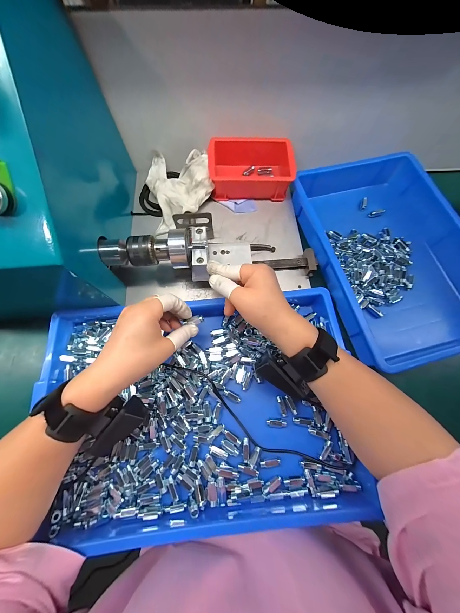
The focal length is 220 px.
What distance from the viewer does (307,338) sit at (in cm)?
24.4

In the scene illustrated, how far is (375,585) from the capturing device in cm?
21.8

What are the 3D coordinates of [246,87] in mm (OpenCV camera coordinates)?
(43, -573, 569)

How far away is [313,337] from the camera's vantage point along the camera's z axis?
0.25 metres

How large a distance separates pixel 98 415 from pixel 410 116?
769mm

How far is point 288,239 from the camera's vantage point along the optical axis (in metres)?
0.39

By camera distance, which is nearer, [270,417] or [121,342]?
[121,342]

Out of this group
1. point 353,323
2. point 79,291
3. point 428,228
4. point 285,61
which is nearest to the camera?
point 353,323

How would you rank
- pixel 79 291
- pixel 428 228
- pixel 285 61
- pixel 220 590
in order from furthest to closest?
1. pixel 285 61
2. pixel 428 228
3. pixel 79 291
4. pixel 220 590

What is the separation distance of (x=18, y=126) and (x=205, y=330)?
292mm

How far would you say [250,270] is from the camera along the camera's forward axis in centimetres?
25.9

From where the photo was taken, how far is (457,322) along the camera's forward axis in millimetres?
384

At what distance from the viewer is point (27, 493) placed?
0.22 metres

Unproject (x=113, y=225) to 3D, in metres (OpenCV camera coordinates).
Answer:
(-0.213, -0.147, 0.398)

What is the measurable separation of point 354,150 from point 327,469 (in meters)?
0.69

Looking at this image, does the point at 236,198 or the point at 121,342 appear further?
the point at 236,198

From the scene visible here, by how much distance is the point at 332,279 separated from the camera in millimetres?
364

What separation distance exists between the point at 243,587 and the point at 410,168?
66.6 cm

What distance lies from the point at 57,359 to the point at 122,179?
1.119 ft

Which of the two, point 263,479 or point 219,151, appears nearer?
point 263,479

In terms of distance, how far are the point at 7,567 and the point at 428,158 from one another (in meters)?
0.87

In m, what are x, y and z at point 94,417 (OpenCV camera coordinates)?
(-0.144, 0.117, 0.231)

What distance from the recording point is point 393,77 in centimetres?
45.0
